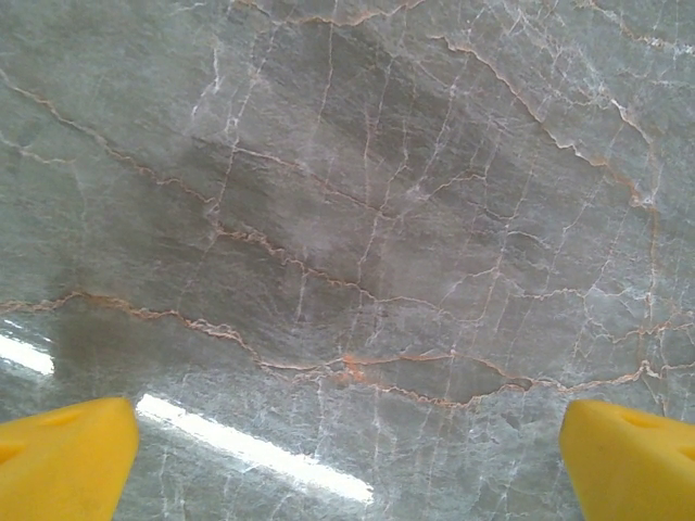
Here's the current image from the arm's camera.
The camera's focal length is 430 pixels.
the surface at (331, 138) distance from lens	5 inches
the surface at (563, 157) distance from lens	6 inches
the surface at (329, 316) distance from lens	5 inches
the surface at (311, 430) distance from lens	5 inches
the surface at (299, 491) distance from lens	5 inches
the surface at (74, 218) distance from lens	4 inches
